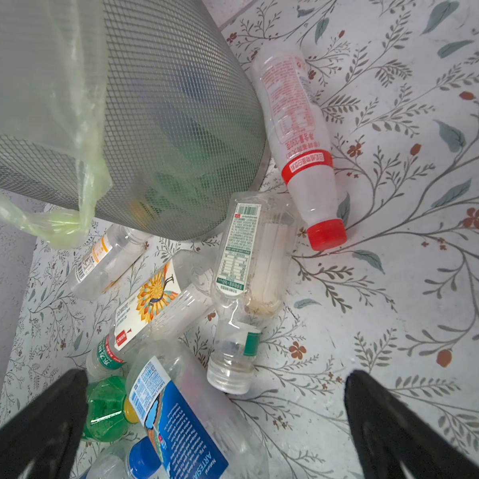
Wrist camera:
What's the left/right, up/down, in/out move that gets the jaws onto the green bottle at (x=112, y=414)? Answer: left 11.1 cm; down 20.6 cm; forward 11.5 cm
Forward gap along the gripper's axis between gripper tips and the blue label at (x=189, y=453)? Answer: roughly 4.8 cm
Ignoring left-right and up-down, how far ahead of the fingers along the approach axis is the sunflower-labelled bottle at (x=171, y=301)? Answer: roughly 13.8 cm
how far up or down should you move the gripper, in its own frame, to line up on the blue label at (x=189, y=453)? Answer: down 13.9 cm
Based on this wrist cam shot, is the sunflower-labelled bottle at (x=171, y=301) left of where the TCP is now? Answer: yes
